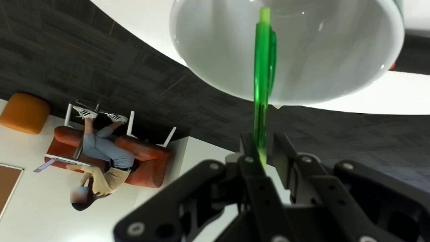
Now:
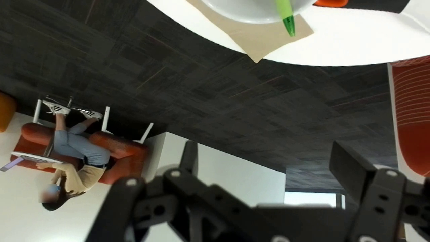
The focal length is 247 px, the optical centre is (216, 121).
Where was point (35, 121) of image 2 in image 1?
[66, 124]
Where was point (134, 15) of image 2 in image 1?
hidden
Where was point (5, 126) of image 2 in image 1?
[39, 128]
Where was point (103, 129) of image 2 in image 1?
[128, 133]
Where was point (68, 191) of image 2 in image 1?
[95, 193]
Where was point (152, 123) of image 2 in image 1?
[174, 127]
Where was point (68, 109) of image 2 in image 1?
[95, 114]
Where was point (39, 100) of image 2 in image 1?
[70, 104]
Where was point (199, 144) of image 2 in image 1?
[221, 148]
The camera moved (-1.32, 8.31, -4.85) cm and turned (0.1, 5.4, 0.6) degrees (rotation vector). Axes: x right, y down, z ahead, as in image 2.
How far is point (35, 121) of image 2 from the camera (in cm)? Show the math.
Match in image 1: (66, 124)
Lens distortion: small
With the camera's turn undone = (66, 124) rotated by (-0.1, -5.4, -0.6) degrees = (32, 126)
Parallax in y = 126 - 121 = 5 px, too small to triangulate
Estimated depth ~ 404.9 cm
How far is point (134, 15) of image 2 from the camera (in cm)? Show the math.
Match in image 1: hidden, so can't triangulate
Estimated depth ~ 161.1 cm
